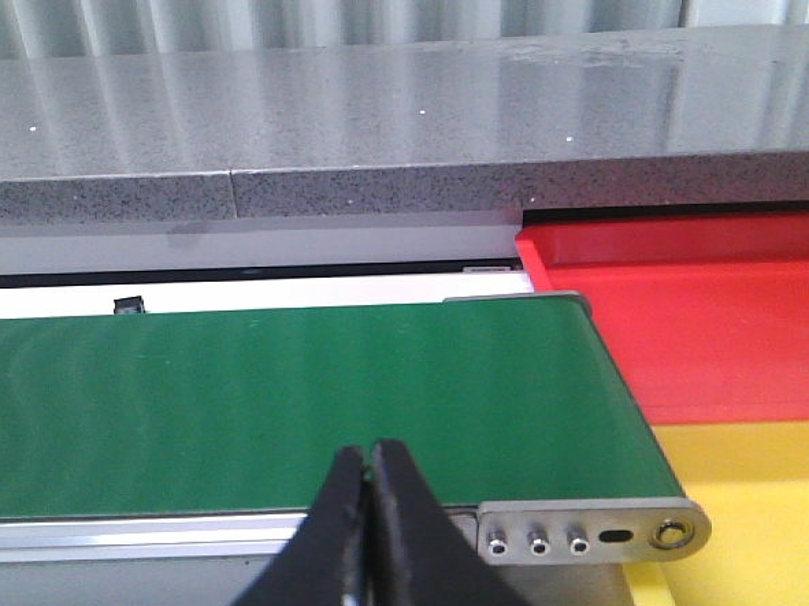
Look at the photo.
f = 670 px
Hey, the place where the yellow tray at pixel (741, 594) is: how would the green conveyor belt at pixel (193, 411) have to move to get there, in the camera's left/right, up/down and forward/back? (in cm) Use signs: + is left and up and forward. Answer in JSON. Answer: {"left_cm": -22.9, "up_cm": -7.1, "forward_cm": -2.2}
Need to move the gripper toward the red tray at pixel (697, 297) — which way sideways should it go? Answer in JSON. Answer: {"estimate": "right"}
To get to the red tray at pixel (697, 297), what vertical direction in the photo does the green conveyor belt at pixel (193, 411) need to move in? Answer in JSON. Answer: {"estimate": "up"}
So to get the green conveyor belt at pixel (193, 411) to the red tray at pixel (697, 297), are we moving it closer to the camera or farther from the camera? Answer in JSON. Answer: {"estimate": "farther"}
